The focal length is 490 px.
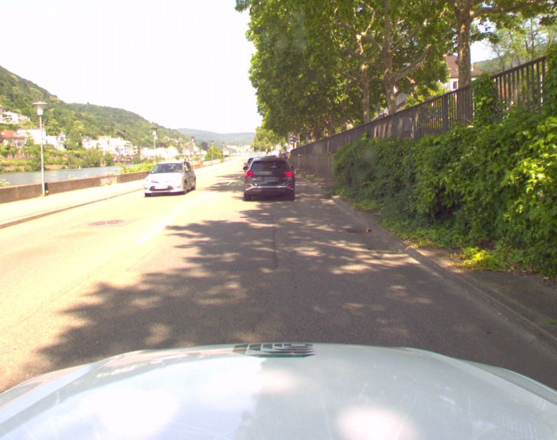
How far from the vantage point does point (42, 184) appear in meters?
20.7

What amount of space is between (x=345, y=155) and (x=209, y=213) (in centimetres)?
636

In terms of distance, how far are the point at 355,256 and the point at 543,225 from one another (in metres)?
2.99

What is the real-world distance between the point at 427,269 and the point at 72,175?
24.3 m

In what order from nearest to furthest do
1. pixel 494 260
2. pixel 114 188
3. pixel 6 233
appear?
pixel 494 260 → pixel 6 233 → pixel 114 188

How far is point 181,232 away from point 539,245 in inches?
259

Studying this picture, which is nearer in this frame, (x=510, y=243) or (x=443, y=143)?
(x=510, y=243)

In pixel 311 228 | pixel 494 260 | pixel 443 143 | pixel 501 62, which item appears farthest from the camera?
pixel 501 62

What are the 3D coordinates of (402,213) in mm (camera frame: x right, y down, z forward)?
(2441, -158, 9826)

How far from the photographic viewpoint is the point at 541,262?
5.84m

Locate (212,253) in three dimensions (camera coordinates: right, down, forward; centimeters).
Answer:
(-106, 50, 787)

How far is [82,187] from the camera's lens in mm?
25398

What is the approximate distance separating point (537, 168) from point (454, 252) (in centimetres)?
185

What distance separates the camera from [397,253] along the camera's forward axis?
7998 millimetres

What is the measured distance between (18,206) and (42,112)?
17.7 feet

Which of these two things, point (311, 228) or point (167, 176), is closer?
point (311, 228)

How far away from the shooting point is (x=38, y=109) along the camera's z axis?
20.2 meters

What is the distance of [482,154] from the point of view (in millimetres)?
6790

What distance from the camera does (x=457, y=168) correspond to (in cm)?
749

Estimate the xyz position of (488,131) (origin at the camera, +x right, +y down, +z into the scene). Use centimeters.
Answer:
(294, -125, 684)

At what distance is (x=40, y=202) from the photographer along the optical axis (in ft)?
60.3

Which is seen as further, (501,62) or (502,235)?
(501,62)

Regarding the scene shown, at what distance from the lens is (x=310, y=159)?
41.2 m
